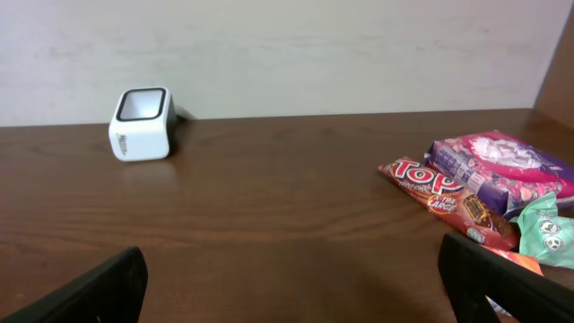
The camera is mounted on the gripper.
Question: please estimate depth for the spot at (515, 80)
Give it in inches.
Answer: 23.3in.

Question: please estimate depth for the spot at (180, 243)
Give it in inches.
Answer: 12.6in.

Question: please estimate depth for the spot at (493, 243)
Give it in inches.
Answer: 11.4in.

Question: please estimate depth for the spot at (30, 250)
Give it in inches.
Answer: 12.5in.

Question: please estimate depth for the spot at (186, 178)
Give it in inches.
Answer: 16.9in.

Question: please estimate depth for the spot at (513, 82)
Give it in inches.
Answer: 23.4in.

